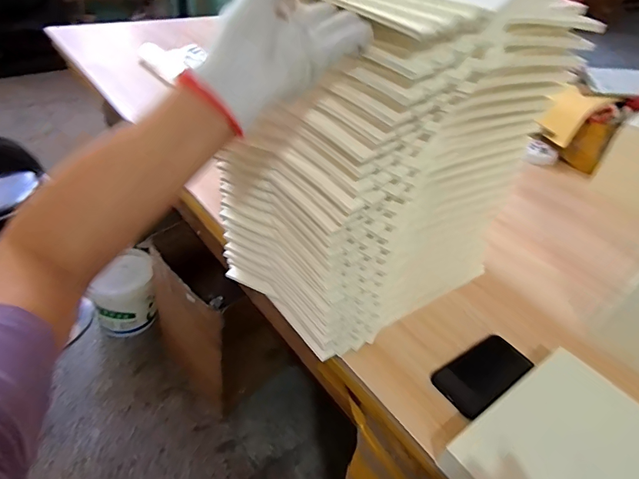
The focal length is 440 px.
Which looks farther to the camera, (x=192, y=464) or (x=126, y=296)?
(x=126, y=296)

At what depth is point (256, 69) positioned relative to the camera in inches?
12.01

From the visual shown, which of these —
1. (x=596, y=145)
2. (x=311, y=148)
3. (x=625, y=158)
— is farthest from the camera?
(x=596, y=145)

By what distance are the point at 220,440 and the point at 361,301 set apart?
0.94 meters

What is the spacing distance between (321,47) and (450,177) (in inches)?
10.98

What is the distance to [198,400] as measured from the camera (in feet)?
4.48

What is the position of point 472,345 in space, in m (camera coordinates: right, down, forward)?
(0.227, 0.158, 0.666)

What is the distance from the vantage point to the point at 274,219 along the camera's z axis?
0.60 meters

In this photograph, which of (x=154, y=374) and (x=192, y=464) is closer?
(x=192, y=464)

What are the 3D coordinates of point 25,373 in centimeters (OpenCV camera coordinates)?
(-18.0, 8.2, 26.0)

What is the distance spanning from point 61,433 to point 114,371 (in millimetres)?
219

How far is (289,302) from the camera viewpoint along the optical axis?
0.64 meters

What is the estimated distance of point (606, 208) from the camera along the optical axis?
1.00m

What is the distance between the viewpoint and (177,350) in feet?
4.80

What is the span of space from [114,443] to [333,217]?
112.8cm

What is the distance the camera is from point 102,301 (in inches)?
54.75

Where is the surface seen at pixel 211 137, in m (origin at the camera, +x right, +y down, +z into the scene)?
(-0.078, -0.074, 0.312)

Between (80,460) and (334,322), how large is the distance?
105.5 centimetres

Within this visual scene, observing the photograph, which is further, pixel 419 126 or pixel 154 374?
pixel 154 374

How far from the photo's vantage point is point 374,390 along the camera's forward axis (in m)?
0.60

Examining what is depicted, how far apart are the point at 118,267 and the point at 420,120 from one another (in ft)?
4.33

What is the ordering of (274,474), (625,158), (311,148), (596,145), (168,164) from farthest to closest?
(274,474) → (596,145) → (625,158) → (311,148) → (168,164)

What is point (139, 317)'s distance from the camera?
1492 mm
